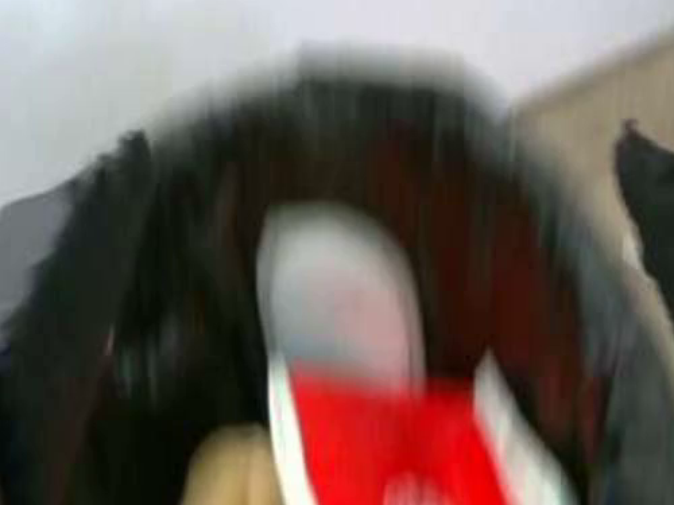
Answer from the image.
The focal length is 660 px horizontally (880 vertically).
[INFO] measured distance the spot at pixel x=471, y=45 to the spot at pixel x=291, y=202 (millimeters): 504
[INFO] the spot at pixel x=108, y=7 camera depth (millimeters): 567
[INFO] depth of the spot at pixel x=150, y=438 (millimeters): 327
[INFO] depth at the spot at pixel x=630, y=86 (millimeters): 827
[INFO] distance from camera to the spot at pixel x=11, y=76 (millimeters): 561
